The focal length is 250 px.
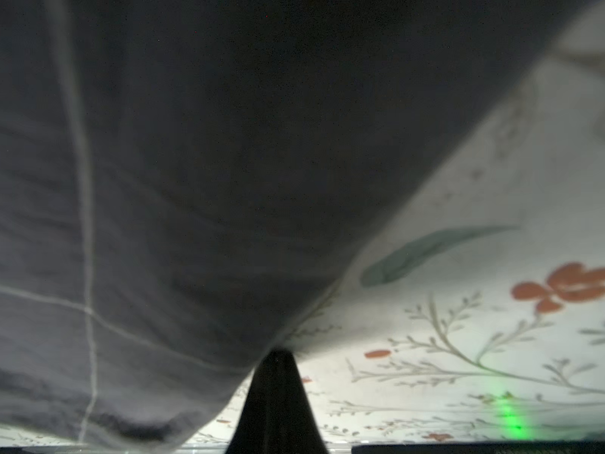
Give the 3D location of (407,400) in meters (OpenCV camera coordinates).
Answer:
(0.046, 0.072, 0.120)

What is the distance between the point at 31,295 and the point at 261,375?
2.53 inches

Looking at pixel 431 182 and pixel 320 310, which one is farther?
pixel 320 310

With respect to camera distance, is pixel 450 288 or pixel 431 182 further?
pixel 450 288

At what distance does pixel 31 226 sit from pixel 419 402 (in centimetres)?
15.0

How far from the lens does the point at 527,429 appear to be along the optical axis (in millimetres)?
140

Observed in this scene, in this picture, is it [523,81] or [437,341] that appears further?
[437,341]

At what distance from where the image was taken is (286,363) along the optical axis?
86 mm

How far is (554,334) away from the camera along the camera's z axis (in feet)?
0.263

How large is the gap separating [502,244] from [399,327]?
0.036 meters

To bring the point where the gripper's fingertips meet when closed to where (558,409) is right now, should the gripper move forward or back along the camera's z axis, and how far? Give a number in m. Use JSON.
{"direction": "forward", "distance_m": 0.023}

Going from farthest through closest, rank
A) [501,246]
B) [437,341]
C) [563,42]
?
[437,341] → [501,246] → [563,42]

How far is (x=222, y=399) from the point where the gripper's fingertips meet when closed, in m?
0.042

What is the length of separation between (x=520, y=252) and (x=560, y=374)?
0.070m

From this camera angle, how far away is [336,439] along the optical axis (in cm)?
17.1

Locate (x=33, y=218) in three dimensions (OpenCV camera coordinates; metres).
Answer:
(-0.053, -0.002, 0.046)

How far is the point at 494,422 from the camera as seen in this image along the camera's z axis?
0.134 metres

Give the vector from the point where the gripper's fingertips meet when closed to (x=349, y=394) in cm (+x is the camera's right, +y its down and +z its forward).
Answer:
(2.9, 2.1, 2.2)

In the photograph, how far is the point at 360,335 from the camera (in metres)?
0.084

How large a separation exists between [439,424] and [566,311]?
4.00 inches

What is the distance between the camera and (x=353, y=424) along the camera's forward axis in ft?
0.489

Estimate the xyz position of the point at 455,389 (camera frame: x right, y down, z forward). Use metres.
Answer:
(0.061, 0.061, 0.109)

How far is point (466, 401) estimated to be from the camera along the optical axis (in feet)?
0.388

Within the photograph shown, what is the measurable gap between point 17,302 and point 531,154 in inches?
4.46

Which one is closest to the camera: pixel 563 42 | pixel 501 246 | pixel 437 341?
pixel 563 42

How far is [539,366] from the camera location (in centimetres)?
9.3

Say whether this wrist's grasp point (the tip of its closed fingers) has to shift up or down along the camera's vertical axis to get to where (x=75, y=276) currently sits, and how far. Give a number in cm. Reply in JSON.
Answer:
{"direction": "up", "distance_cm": 3.9}
